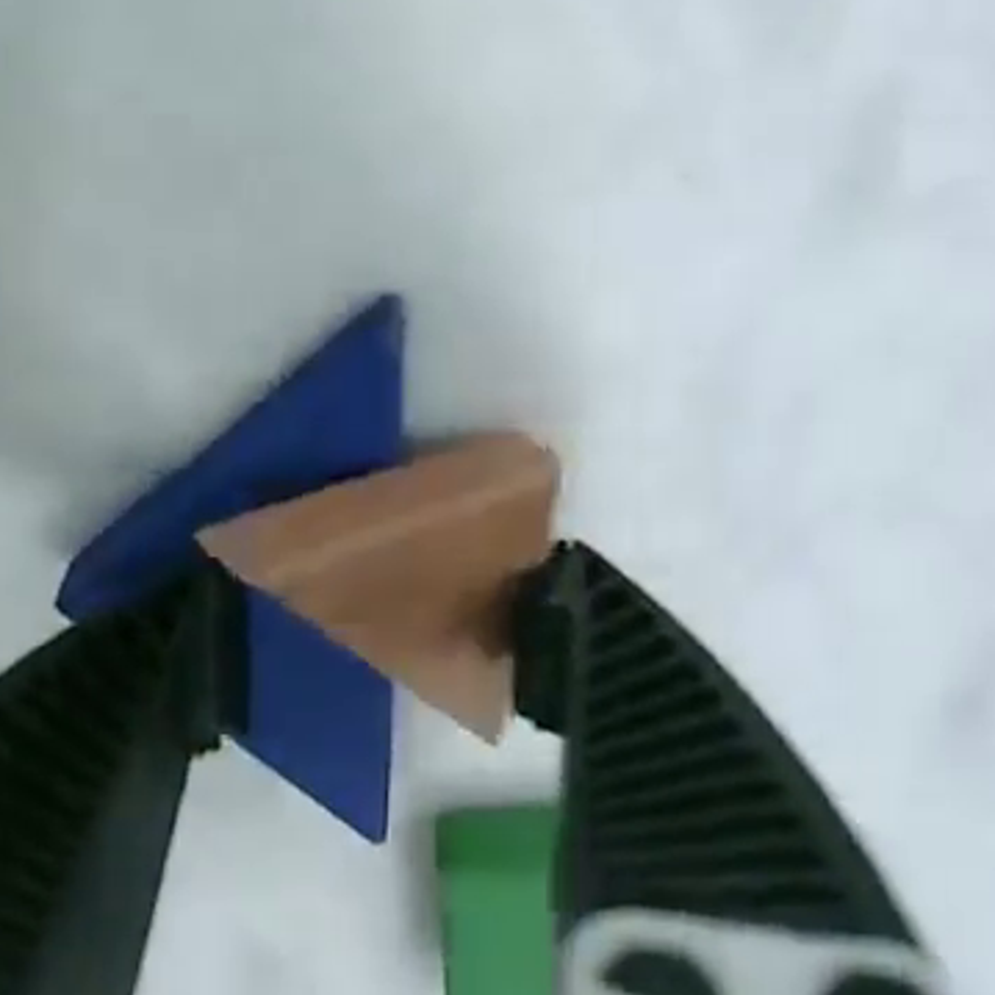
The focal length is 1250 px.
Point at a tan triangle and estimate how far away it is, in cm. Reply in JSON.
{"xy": [422, 550], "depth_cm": 11.0}
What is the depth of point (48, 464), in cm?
11.1
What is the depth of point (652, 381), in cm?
10.1
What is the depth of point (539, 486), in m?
0.108
